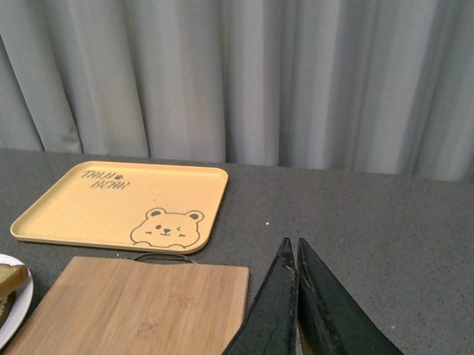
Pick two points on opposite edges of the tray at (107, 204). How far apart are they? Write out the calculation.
Real span ≈ 30.9 cm
Edges: (36, 201), (217, 211)
Span in pixels = √((217 − 36)² + (211 − 201)²) = 181 px
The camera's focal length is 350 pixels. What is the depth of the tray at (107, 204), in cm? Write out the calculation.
Depth = focal length × real span ÷ span in pixels = 350 × 30.9 ÷ 181 = 59.8 cm
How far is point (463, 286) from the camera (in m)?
0.447
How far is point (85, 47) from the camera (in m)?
0.604
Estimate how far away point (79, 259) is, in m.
0.468
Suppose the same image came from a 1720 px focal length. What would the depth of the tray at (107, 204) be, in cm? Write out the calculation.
Depth = focal length × real span ÷ span in pixels = 1720 × 30.9 ÷ 181 = 293.6 cm
